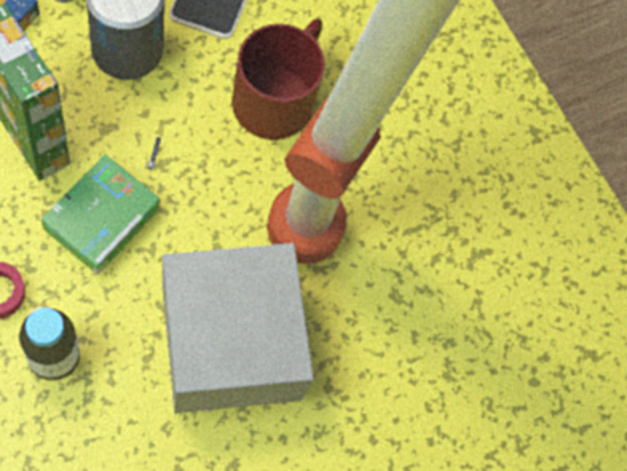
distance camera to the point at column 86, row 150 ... 44.1 inches.
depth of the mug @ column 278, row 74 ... 46.1 inches.
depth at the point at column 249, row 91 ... 42.3 inches.
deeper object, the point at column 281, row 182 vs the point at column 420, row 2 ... The point at column 281, row 182.
